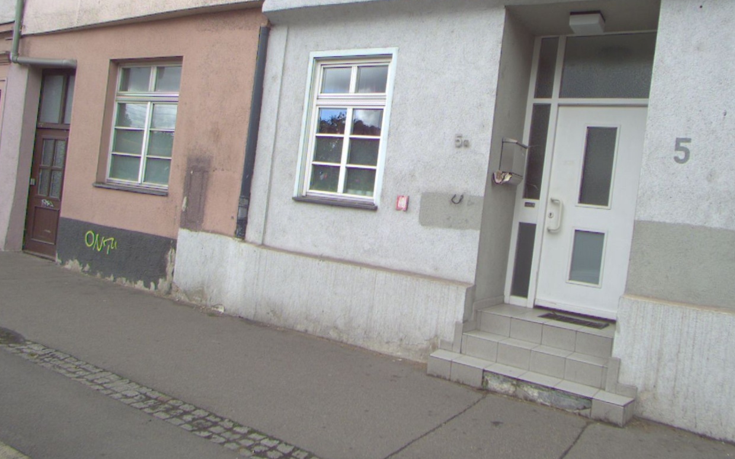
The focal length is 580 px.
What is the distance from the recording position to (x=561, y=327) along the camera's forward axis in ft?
17.2

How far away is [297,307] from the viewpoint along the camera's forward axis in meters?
6.58

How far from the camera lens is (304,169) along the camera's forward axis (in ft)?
22.7

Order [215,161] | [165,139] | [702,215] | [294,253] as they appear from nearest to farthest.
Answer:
[702,215] < [294,253] < [215,161] < [165,139]

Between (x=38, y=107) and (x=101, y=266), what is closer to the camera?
(x=101, y=266)

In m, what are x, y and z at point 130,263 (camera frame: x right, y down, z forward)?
(-3.32, 0.46, 8.30)

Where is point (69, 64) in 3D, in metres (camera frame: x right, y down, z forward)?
(-4.60, -2.45, 9.14)

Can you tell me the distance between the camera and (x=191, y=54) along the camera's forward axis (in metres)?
7.86

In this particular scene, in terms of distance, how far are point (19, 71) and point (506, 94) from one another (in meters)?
8.52

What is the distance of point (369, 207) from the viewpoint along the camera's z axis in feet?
20.5

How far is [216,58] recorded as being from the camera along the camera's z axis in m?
7.60

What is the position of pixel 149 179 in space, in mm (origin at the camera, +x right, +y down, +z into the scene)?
(-3127, -699, 8480)

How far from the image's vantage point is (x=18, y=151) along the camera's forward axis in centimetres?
993

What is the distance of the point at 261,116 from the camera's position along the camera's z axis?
7.21 metres

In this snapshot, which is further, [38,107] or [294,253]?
[38,107]

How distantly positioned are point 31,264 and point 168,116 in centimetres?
325

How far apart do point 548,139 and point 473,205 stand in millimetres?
2377

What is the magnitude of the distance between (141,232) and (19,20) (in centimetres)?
469

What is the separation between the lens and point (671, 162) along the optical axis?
475 centimetres

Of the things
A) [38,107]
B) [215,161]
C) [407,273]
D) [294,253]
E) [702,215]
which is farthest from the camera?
[38,107]

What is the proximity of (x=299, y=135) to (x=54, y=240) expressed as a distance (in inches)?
210

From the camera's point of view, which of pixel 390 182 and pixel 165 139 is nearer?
pixel 390 182

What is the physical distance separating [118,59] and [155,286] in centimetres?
330
